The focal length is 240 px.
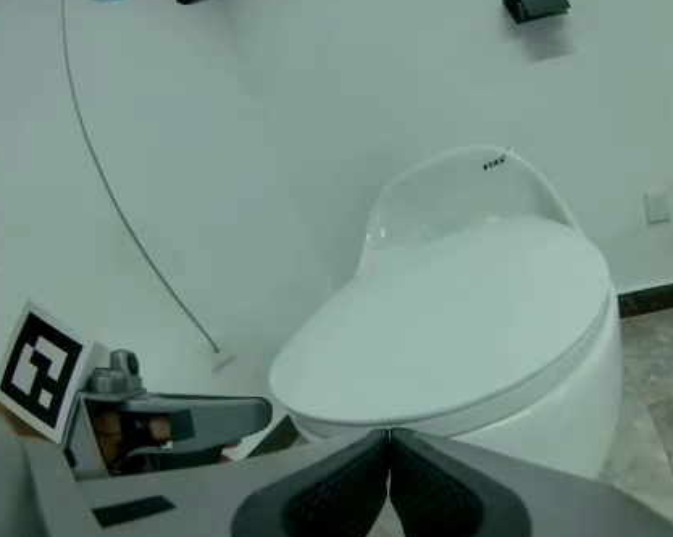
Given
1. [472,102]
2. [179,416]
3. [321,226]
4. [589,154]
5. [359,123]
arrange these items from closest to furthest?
[179,416], [589,154], [472,102], [359,123], [321,226]

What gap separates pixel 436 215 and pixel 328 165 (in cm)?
62.0

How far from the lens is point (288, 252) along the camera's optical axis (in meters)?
1.03

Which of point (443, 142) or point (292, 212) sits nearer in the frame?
point (443, 142)

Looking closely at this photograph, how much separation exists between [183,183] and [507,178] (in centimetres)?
94.1

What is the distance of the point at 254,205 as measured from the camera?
0.97 m

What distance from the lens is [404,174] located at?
1.773 feet

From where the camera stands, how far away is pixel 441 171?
480 millimetres

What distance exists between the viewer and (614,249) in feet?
1.43

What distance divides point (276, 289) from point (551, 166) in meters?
1.01

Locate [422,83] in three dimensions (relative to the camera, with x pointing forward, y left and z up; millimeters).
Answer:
(676, -244, 615)

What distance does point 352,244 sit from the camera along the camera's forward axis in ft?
3.32

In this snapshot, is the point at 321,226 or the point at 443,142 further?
the point at 321,226

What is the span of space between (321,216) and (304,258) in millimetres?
195

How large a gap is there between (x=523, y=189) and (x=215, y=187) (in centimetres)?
94.1

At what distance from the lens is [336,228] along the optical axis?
1.04 metres

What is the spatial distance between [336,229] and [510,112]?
75.8cm

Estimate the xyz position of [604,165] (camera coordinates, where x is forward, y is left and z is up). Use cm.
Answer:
(41.2, -71.7, 33.1)

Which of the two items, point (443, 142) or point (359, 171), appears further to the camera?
point (359, 171)

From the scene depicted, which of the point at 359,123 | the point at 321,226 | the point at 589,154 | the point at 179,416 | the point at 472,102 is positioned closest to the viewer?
the point at 179,416

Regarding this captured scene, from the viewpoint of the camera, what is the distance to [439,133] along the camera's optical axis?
69.2 centimetres

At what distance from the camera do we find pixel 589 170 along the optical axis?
44.3 centimetres

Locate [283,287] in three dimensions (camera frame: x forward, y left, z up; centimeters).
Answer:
(96.9, 20.9, -7.3)
